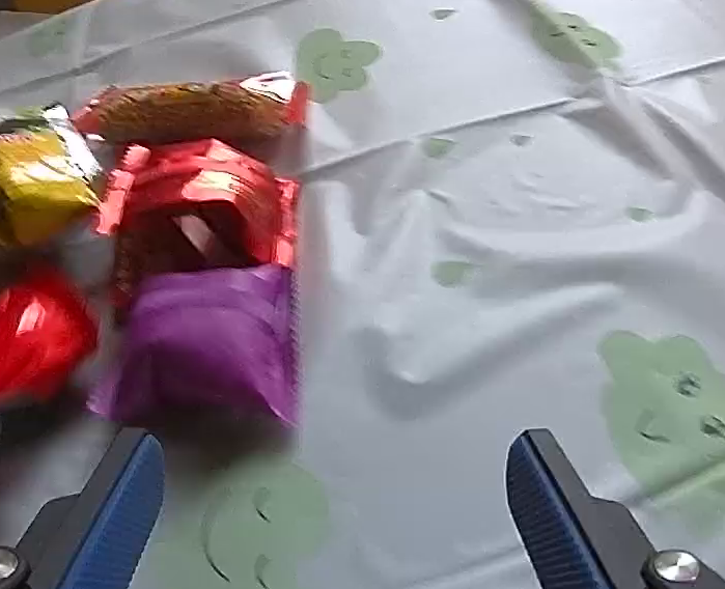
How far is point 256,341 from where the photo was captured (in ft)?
0.569

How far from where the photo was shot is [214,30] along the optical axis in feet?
1.138

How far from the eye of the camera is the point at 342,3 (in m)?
0.342

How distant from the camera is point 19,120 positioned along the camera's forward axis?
257 millimetres

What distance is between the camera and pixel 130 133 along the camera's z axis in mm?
268

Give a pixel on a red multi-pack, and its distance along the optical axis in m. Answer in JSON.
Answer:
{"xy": [203, 206], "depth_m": 0.203}

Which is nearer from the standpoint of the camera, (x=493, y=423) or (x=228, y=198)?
(x=493, y=423)

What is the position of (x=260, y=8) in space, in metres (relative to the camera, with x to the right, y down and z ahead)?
(-0.061, -0.173, 0.355)

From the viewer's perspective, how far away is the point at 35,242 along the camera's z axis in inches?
8.76

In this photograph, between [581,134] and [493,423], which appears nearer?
[493,423]

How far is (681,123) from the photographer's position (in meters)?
0.232

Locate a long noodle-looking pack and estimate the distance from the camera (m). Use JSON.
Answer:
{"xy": [193, 110], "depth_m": 0.260}

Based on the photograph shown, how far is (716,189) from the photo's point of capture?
0.208 metres

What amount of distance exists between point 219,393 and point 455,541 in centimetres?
7.5

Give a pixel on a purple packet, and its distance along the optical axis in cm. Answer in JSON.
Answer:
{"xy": [208, 346], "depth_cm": 17.2}

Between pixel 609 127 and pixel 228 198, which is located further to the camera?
pixel 609 127

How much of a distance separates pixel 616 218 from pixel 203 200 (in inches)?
5.51

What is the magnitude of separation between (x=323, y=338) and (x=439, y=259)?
0.047m

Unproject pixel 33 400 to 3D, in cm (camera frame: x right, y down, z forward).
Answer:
(-10.5, 3.5, 18.3)

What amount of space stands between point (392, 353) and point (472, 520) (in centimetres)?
5.8

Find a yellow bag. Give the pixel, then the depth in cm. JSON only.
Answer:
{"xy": [37, 175], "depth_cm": 22.8}
